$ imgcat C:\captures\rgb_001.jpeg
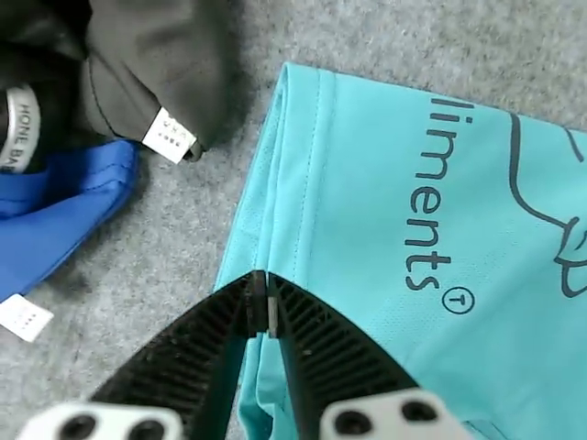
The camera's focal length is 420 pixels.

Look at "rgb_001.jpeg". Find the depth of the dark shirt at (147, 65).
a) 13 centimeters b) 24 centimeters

a) 13 centimeters

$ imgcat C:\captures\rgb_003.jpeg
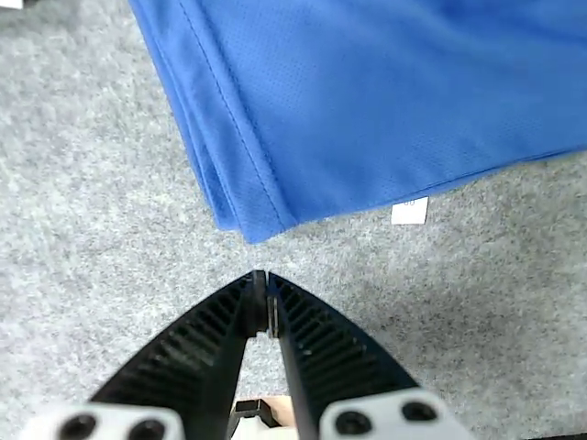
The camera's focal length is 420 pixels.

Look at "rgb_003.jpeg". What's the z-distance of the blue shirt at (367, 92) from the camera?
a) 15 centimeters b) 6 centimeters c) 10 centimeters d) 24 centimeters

a) 15 centimeters

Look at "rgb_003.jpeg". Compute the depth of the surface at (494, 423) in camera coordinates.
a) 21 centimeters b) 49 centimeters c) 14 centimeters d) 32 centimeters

a) 21 centimeters

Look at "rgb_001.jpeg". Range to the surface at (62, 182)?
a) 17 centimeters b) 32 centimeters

a) 17 centimeters

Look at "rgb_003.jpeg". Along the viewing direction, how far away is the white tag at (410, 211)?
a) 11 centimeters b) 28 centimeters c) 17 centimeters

c) 17 centimeters

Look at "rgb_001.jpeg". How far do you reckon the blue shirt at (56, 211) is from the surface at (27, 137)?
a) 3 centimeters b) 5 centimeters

a) 3 centimeters

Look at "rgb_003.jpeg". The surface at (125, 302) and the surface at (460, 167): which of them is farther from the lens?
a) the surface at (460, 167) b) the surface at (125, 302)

b) the surface at (125, 302)

